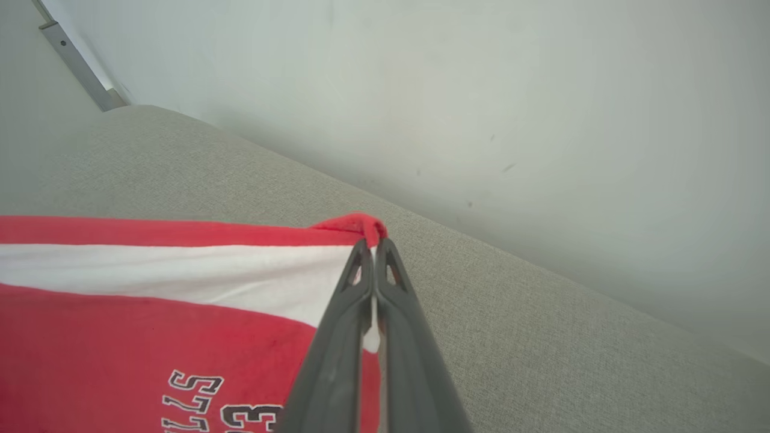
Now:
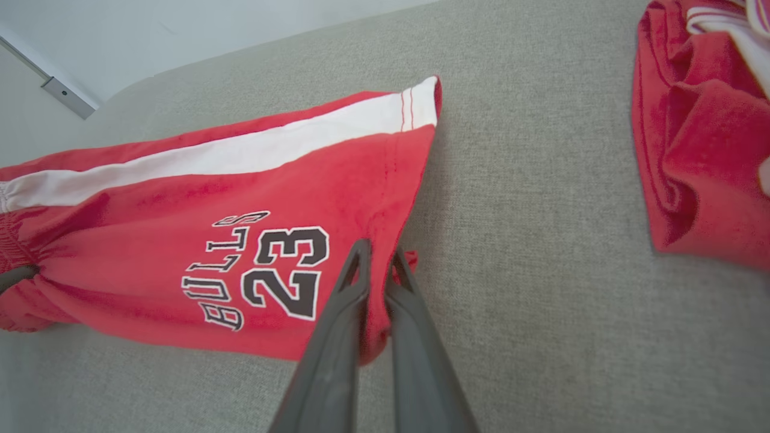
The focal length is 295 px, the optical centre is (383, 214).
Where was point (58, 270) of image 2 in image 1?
out of view
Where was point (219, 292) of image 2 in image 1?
out of view
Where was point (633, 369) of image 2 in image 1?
out of view
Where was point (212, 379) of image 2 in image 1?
out of view
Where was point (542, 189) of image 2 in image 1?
out of view
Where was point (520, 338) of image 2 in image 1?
out of view
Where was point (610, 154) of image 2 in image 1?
out of view
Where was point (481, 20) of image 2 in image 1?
[505, 390]
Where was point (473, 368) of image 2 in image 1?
out of view
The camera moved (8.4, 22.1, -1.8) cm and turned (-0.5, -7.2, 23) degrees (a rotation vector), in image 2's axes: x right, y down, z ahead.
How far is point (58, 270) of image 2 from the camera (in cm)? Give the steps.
Same point in image 1: out of view, so can't triangulate
Depth ≈ 16.5 cm
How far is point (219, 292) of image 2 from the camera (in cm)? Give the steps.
Same point in image 1: out of view, so can't triangulate
Depth ≈ 12.0 cm
